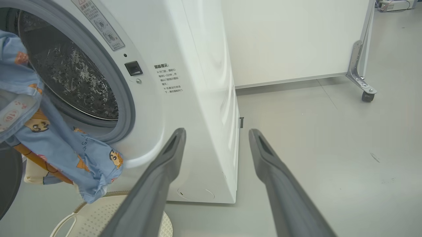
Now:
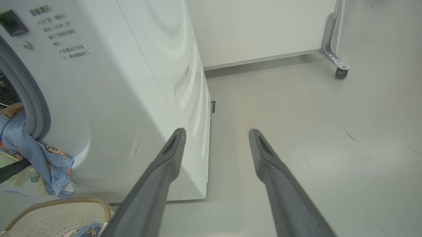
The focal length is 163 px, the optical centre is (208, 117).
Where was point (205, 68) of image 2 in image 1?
[236, 87]
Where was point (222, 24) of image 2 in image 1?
[253, 50]
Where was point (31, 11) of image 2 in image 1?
[155, 65]
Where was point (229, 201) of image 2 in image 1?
[256, 209]
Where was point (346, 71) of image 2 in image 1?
[372, 95]
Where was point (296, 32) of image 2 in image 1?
[322, 57]
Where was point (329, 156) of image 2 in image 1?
[353, 176]
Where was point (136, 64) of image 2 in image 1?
[205, 95]
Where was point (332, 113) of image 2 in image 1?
[357, 135]
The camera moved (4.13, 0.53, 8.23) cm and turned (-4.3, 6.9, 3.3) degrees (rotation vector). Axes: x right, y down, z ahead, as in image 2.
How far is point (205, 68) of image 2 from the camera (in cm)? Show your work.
In image 1: (236, 87)
Lens distortion: small
Corrected for the turn = (236, 87) rotated by (4.3, -6.9, -3.3) degrees = (214, 74)
Shift in x = 214 − 205 = 9 px, too small to triangulate
Estimated depth ≈ 79.9 cm
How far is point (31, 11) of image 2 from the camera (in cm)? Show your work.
In image 1: (155, 65)
Lens distortion: too large to triangulate
Estimated depth ≈ 12.4 cm
